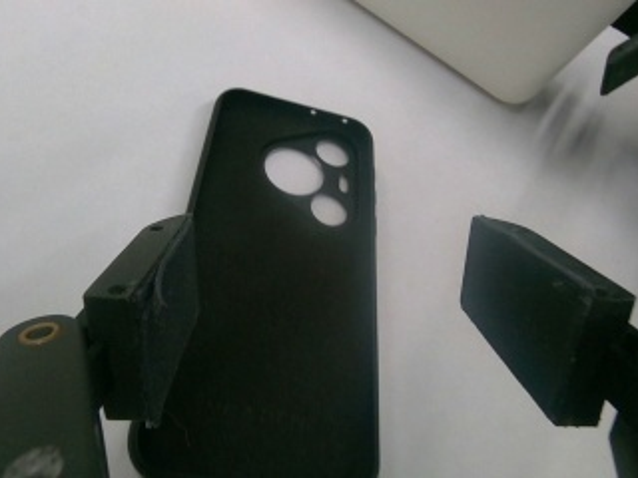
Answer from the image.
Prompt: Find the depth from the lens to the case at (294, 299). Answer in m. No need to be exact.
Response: About 0.17 m.

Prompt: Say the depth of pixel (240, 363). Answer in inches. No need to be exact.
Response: I'd say 6 in.

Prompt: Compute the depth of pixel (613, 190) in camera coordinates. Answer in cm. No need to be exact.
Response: I'd estimate 29 cm.

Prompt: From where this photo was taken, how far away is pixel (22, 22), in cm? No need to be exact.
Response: Maybe 20 cm.

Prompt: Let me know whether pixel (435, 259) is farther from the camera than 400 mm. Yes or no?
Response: no

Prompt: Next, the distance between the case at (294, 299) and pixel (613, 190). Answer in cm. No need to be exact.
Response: Just about 24 cm.

